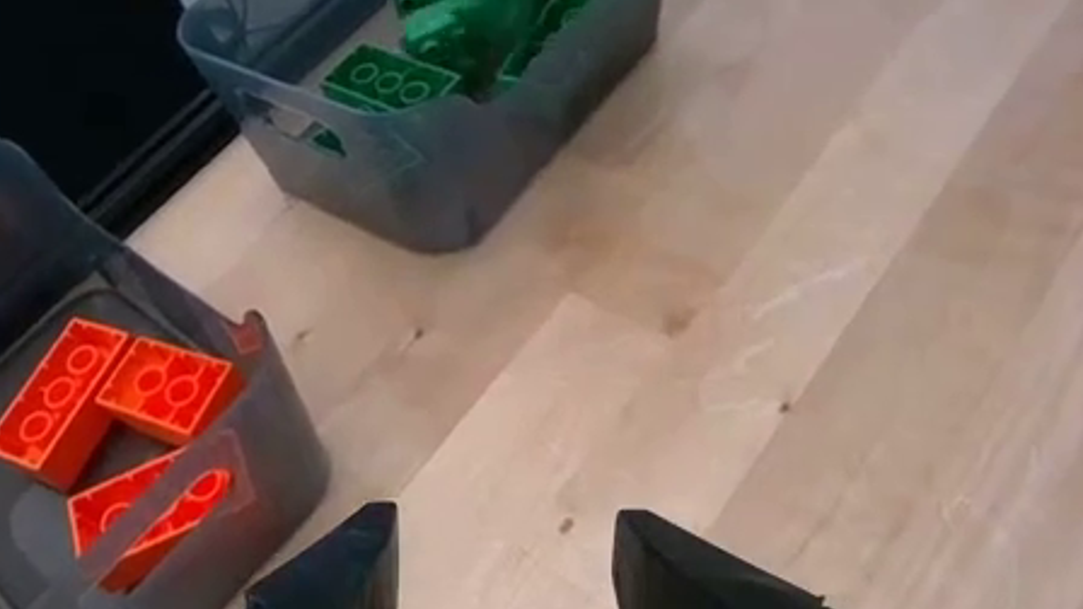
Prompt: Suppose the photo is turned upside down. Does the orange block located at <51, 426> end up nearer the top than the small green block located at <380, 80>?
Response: Yes.

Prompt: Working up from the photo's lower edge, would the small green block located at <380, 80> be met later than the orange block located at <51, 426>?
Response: Yes.

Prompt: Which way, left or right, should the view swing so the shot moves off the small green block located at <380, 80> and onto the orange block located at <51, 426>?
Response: Left.

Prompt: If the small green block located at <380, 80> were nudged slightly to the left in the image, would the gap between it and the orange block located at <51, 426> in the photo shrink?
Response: Yes.

